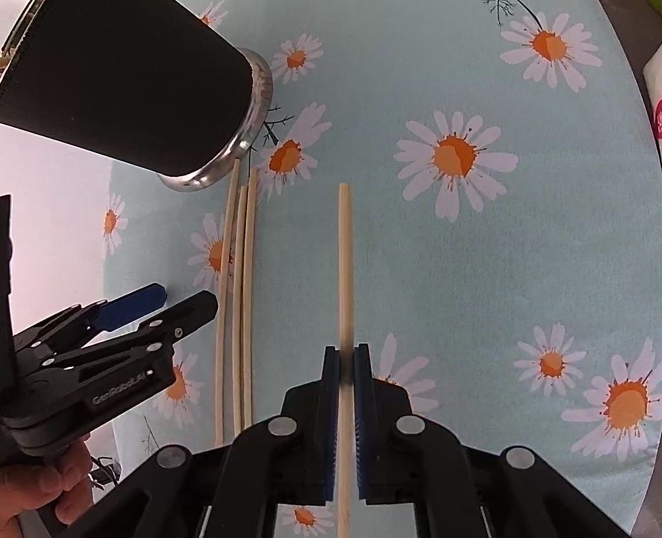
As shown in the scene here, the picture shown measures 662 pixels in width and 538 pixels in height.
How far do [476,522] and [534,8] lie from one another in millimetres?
251

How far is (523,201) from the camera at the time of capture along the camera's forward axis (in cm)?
15.5

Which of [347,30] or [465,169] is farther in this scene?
[347,30]

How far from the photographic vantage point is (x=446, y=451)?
0.069 m

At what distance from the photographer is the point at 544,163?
15.0 centimetres

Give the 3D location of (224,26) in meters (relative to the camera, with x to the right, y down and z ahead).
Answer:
(-0.094, -0.209, 0.245)

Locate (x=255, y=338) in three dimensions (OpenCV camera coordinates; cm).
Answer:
(-4.6, 4.2, 21.1)

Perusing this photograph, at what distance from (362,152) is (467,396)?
141 millimetres

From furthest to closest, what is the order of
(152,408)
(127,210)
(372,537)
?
(127,210) > (152,408) > (372,537)

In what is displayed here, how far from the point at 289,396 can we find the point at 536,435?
0.444ft

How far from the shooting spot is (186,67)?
15.9 centimetres

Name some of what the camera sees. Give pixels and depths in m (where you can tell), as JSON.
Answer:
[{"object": "daisy-print pale-blue tablecloth", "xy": [462, 263], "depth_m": 0.166}, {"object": "shiny steel base ring", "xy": [261, 97]}]

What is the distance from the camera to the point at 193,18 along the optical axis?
15.8cm

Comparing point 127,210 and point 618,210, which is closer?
point 618,210

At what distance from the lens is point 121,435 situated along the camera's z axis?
0.271 meters

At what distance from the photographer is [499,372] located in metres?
0.155

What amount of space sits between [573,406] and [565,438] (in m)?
0.018

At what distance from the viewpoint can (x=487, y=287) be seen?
16.0cm
